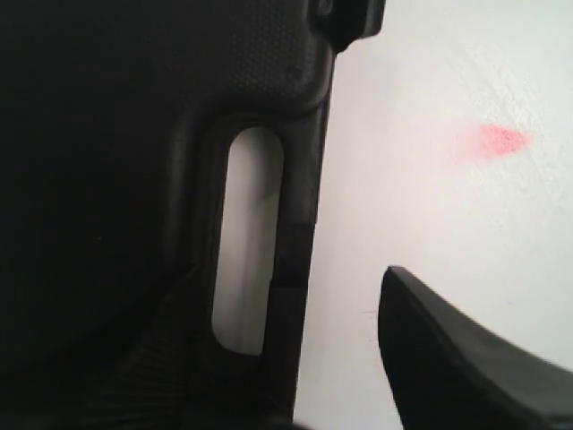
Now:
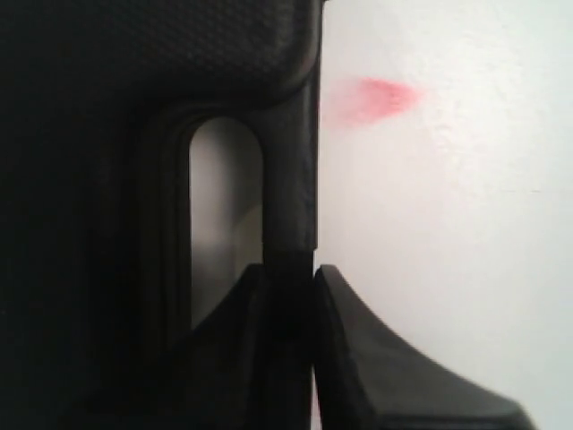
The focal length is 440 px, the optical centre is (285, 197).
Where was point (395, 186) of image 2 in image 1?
[507, 211]
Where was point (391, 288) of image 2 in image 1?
[502, 296]
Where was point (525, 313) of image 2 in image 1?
out of view
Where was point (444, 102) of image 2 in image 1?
[549, 145]
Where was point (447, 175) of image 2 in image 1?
[551, 203]
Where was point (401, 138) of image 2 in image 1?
[514, 172]
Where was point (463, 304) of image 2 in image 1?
[563, 313]
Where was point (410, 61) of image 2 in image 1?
[522, 113]
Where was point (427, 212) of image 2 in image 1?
[534, 234]
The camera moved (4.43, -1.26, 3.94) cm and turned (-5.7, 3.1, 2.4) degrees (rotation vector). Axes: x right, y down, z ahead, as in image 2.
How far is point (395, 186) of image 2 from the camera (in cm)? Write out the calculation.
Match in image 1: (507, 211)
Lens distortion: small
Corrected for the turn = (507, 211) rotated by (5.7, -3.1, -2.4) degrees = (478, 159)
Parallax in x = 478 − 395 = 83 px
Pixels from centre = 478 − 285 = 193 px
Depth = (focal length × move right − pixels from centre × move ahead) ÷ parallax = (440 × 4.43 − 193 × 3.94) ÷ 83 = (1949.2 − 760.42) ÷ 83 = 1188.78 ÷ 83 = 14.3 cm
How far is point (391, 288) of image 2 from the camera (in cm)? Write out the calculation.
Match in image 1: (502, 296)
Lens distortion: small
Corrected for the turn = (502, 296) rotated by (5.7, -3.1, -2.4) degrees = (473, 241)
Parallax in x = 473 − 391 = 82 px
Pixels from centre = 473 − 285 = 188 px
Depth = (focal length × move right − pixels from centre × move ahead) ÷ parallax = (440 × 4.43 − 188 × 3.94) ÷ 82 = (1949.2 − 740.72) ÷ 82 = 1208.48 ÷ 82 = 14.7 cm
